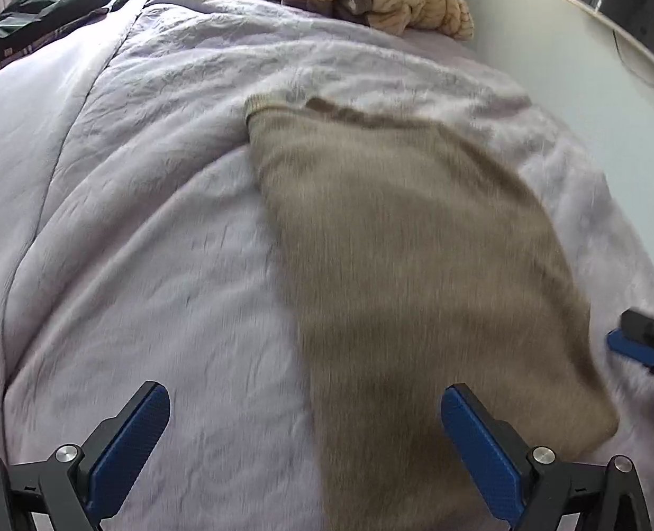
<question>At what distance from the camera does the brown sweater near 416,289 appear? Answer in a sentence.</question>
<answer>From the viewpoint of this photo, the brown sweater near 416,289 is 15 cm away.</answer>
<question>Please compute the straight-line distance between the brown sweater near 416,289 and the spot at 30,290. Answer in a sentence.</question>
<answer>A straight line from the brown sweater near 416,289 to the spot at 30,290 would be 22 cm long.</answer>
<question>Is the spot at 230,252 more remote from the camera than the spot at 167,340?</question>
<answer>yes</answer>
<question>Does the spot at 230,86 appear deeper in the image than the spot at 133,494?</question>
<answer>yes</answer>
